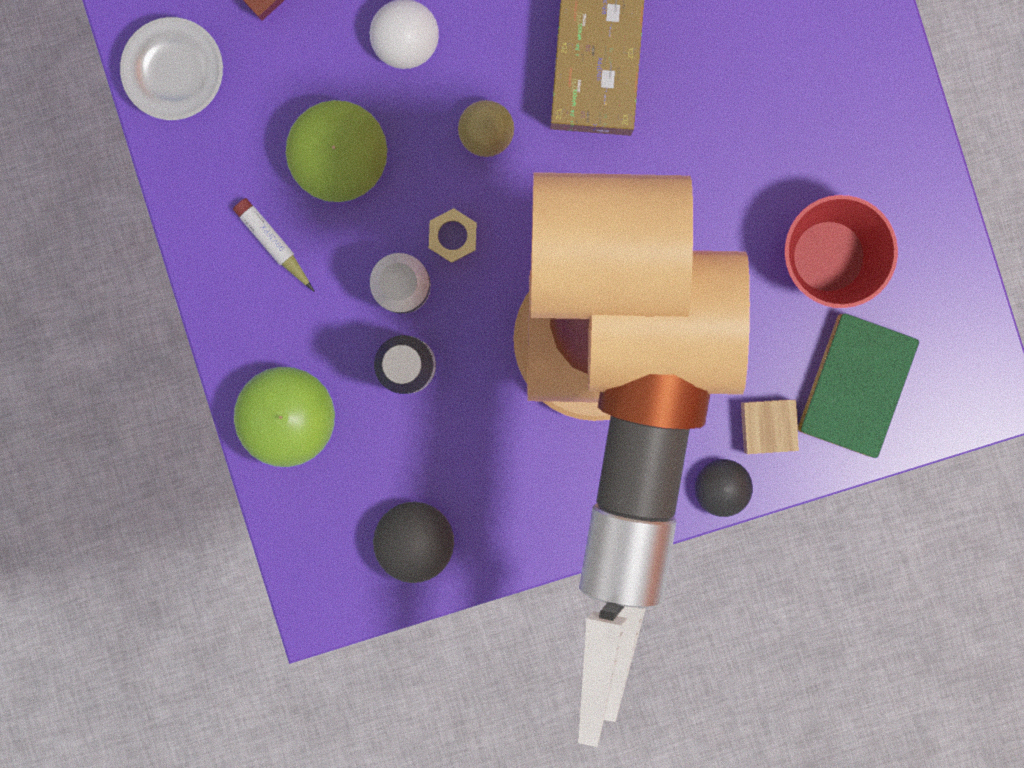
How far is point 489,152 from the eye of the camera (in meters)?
2.761

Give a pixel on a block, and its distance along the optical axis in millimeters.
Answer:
(769, 426), 2753 millimeters

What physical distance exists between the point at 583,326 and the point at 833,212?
14.23 inches

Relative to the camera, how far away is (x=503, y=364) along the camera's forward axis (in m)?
2.795

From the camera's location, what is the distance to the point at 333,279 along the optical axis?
9.170ft

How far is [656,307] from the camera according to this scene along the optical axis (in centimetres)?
235.3

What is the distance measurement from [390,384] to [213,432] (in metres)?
1.089

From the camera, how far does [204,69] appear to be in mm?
2789

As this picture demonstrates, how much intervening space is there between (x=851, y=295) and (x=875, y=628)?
107.2cm

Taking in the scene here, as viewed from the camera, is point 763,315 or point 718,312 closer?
point 718,312

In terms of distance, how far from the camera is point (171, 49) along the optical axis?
2.791 m

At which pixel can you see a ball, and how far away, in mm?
[404, 34], 2738 mm

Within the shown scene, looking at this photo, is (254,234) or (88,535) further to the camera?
(88,535)

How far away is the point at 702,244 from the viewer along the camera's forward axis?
110.04 inches

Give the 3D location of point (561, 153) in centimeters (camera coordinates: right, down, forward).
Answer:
(4.1, -19.1, 279.5)

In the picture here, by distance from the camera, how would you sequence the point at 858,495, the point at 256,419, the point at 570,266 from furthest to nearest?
the point at 858,495 > the point at 256,419 > the point at 570,266

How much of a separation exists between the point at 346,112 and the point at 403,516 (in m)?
0.331

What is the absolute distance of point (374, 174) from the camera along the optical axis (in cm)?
273.9

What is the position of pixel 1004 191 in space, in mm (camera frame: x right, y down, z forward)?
(547, -214, 3738)
